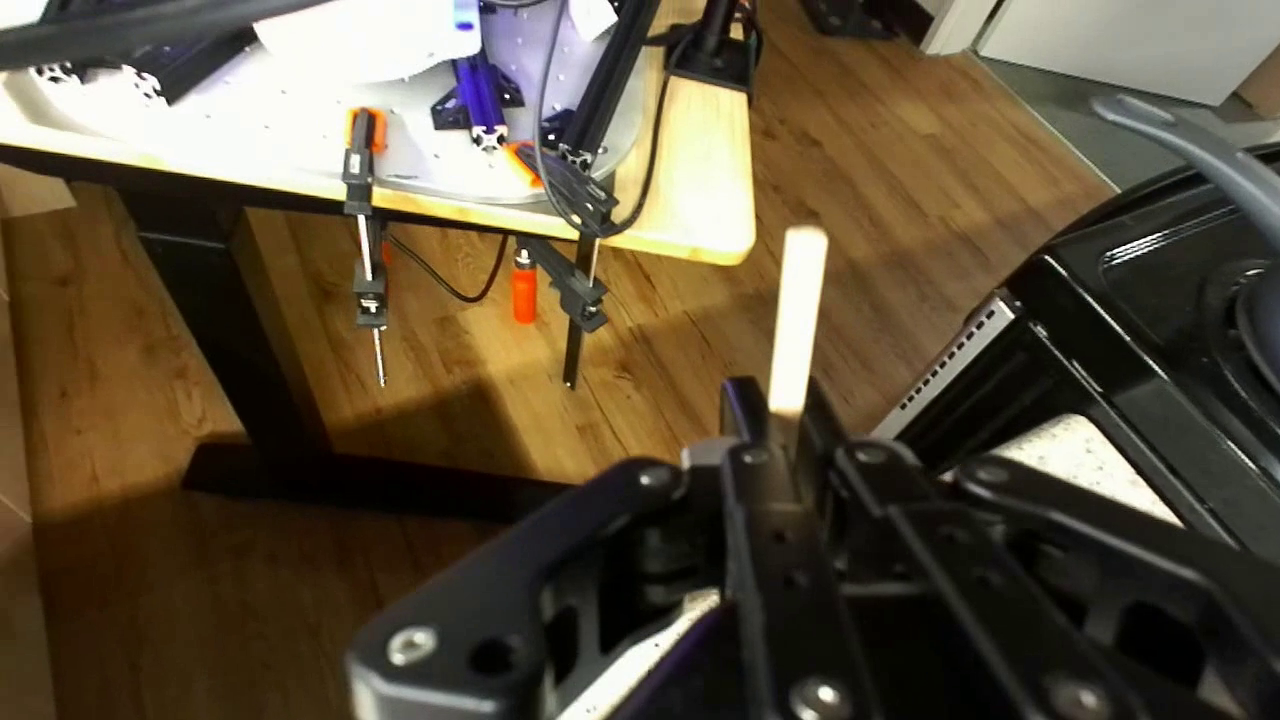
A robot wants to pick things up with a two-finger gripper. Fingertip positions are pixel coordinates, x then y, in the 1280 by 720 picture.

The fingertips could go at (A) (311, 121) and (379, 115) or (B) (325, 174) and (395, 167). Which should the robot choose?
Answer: B

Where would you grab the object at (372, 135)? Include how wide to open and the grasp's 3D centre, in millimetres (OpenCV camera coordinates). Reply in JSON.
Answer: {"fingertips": [[331, 160], [389, 163]], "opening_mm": 39, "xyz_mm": [-202, -142, 524]}

